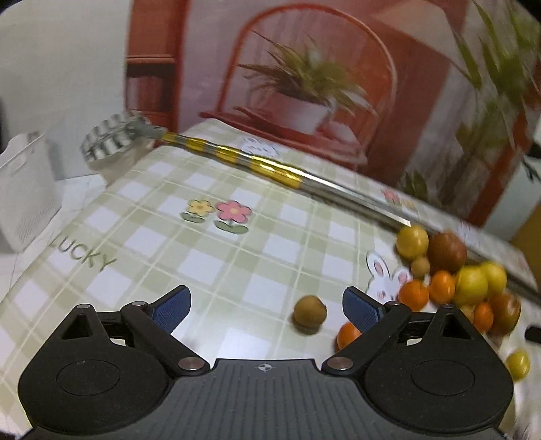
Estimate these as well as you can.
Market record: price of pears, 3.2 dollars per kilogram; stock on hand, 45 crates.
Could a parallel gripper set to 0.44 inches close around the small brown fruit @ (310, 310)? Yes or no?
no
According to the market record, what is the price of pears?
The price of pears is 3.2 dollars per kilogram.
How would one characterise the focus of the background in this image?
Slightly soft and blurred
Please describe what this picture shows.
Two dark gripper fingers are positioned over a light surface on which assorted round, fruit-like items are scattered, with a potted plant and a reddish chair in the background.
Kindly provide the distance between the small brown fruit @ (310, 310) and the small orange @ (348, 334). Tell me briefly.
1.5 inches
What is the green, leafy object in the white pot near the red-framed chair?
A potted plant
